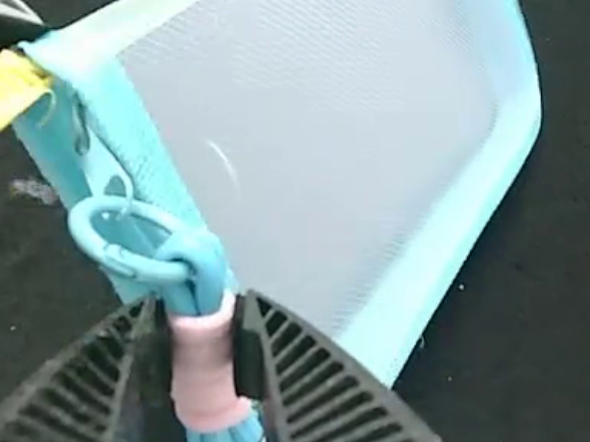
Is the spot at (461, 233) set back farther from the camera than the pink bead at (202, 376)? yes
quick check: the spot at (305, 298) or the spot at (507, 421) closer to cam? the spot at (305, 298)
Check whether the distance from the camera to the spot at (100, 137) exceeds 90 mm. yes
